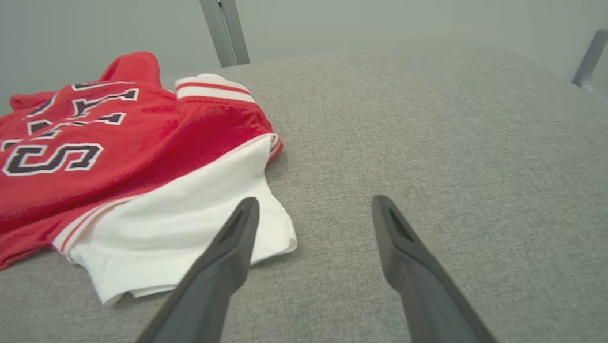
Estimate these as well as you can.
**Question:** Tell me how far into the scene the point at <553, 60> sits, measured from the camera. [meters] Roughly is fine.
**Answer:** 0.77 meters.

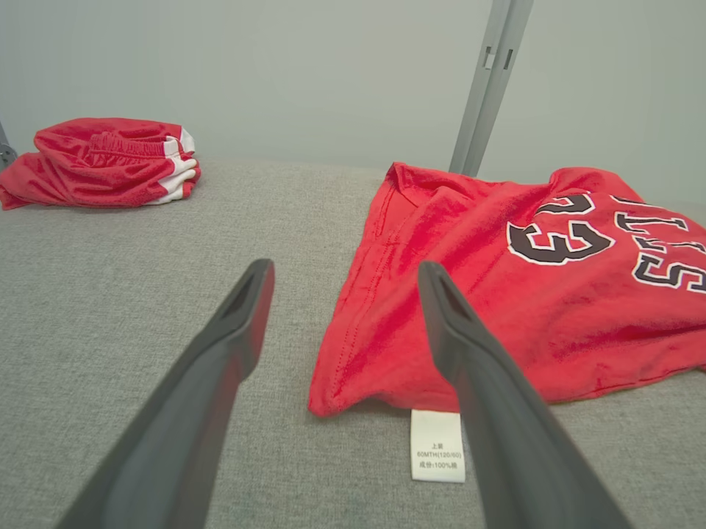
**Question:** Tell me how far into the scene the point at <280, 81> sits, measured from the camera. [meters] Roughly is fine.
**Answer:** 0.66 meters.

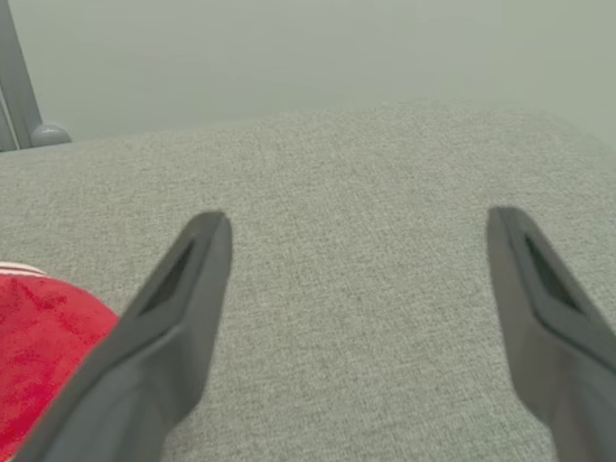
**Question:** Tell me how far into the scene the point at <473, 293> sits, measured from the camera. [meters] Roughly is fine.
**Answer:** 0.27 meters.

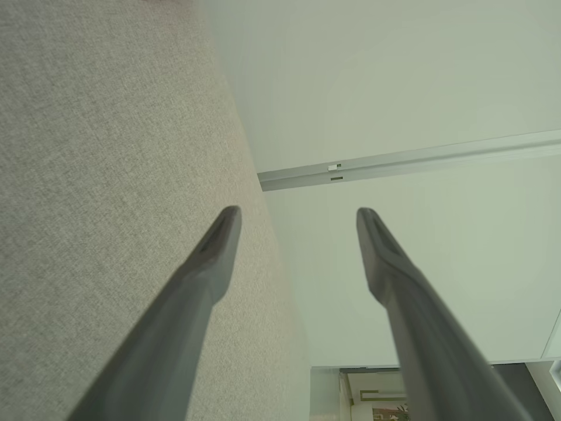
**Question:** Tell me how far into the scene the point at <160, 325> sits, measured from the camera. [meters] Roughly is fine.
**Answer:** 0.06 meters.

